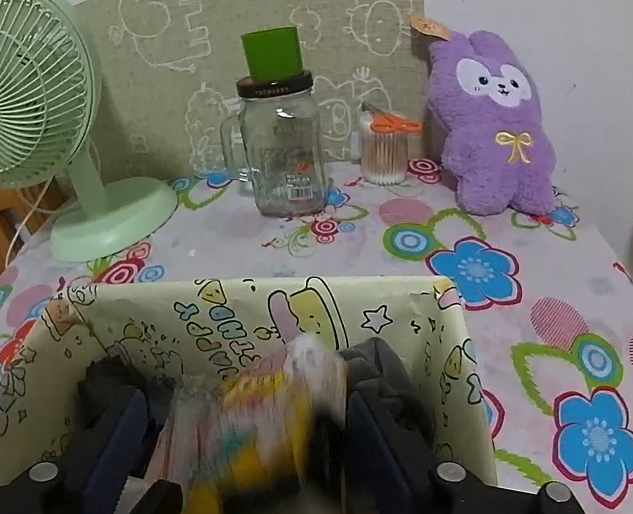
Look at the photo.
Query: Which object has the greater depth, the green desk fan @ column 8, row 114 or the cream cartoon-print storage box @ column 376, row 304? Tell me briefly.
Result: The more distant is the green desk fan.
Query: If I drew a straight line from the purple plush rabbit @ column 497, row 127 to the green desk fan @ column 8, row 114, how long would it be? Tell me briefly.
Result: 0.451 meters or so.
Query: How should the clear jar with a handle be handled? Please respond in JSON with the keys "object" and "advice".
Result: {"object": "clear jar with a handle", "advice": "Grip the body gently but firmly, keep it upright, and take care not to knock off the green item resting on its lid."}
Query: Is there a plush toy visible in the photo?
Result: Yes, a plush toy is visible in the photo.
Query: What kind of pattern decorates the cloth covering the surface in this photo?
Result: The surface is covered with a cloth bearing a colourful floral pattern.
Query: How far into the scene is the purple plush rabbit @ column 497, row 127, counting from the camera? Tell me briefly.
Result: Depth: 0.354 meters.
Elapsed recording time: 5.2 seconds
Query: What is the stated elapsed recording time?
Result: The stated elapsed recording time is 5.2 seconds.
